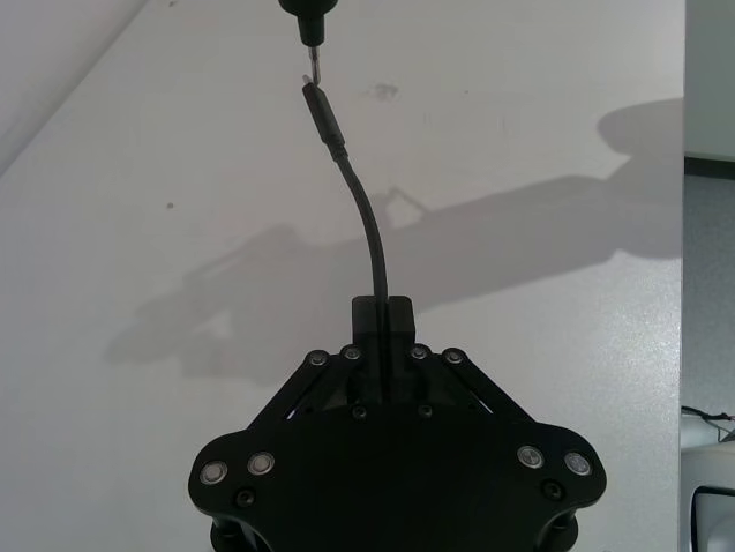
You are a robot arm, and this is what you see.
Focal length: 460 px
Input: Please tell me the depth of point [321, 498] as seen from the camera.
Output: approximately 9.7 centimetres
Input: Can you measure point [429, 517] to point [524, 472]?
Output: approximately 2.4 centimetres
Input: How far from the camera would you say point [527, 447] is?
Output: approximately 10.6 centimetres
Input: Measure how far point [202, 492] and point [321, 498] are from each other.
Output: approximately 2.6 centimetres
Input: What depth does the camera see point [202, 492] at?
Output: approximately 9.9 centimetres
Input: Point [285, 442] is less than 4.5 centimetres from camera, true? Answer yes or no.
Output: no
